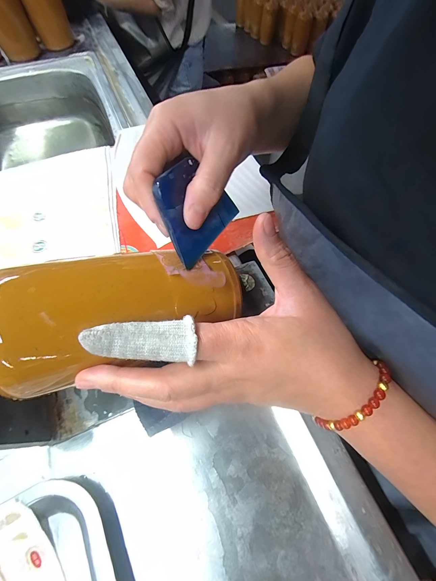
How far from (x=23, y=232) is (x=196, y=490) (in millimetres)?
353

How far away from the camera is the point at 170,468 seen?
231mm

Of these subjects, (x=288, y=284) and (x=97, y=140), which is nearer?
(x=288, y=284)

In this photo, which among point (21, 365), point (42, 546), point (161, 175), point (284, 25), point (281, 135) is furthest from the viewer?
point (284, 25)

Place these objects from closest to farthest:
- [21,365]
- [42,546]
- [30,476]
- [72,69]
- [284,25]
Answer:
[21,365] < [42,546] < [30,476] < [72,69] < [284,25]

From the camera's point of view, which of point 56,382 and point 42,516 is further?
point 42,516

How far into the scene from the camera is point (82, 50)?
612mm

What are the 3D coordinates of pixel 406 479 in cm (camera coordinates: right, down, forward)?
(11.9, 11.9, 16.7)

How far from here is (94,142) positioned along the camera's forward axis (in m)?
0.610

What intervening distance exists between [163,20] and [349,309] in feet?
3.175

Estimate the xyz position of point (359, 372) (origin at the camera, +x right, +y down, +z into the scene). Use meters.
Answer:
(0.085, 0.050, 0.159)

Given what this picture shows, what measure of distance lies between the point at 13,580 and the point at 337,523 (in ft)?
0.811

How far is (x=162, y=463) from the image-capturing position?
23.3 centimetres

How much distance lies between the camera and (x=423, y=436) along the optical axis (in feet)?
0.518

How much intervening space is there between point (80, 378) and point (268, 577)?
0.206m

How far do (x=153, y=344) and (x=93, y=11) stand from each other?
1.043m

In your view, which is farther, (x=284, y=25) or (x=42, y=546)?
(x=284, y=25)

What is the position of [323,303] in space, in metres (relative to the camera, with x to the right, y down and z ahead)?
(0.067, 0.008, 0.168)

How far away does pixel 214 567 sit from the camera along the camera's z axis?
0.200 m

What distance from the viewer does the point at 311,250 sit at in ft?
0.693

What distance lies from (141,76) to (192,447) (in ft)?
3.408

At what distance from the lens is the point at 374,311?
0.162 metres

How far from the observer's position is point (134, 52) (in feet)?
2.649
